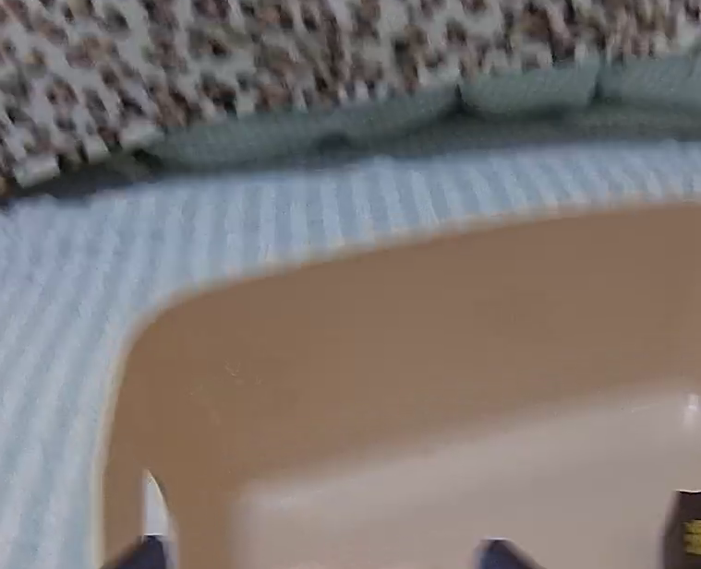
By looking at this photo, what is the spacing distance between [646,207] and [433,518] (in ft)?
0.571

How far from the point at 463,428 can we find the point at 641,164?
1.278 feet

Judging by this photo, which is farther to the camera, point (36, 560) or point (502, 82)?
point (502, 82)

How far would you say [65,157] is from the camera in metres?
0.576

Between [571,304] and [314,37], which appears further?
[314,37]

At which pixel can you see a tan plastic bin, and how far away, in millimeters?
(511, 301), 305 millimeters

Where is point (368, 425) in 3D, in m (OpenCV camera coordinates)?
(0.008, 0.064, 0.311)

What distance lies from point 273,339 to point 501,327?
0.339ft

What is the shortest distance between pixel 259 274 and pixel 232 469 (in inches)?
3.62

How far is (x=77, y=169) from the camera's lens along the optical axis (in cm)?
61.2

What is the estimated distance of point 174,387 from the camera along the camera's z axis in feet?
0.859

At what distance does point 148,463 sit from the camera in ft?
0.748

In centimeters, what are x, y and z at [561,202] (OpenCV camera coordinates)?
(16.8, -6.9, 53.4)

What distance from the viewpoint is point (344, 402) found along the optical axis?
0.304 m

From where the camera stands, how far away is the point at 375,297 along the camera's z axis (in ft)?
0.949

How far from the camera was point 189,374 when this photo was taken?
26.9cm

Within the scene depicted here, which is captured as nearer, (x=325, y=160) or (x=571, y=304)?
(x=571, y=304)

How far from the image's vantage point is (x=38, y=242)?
516mm
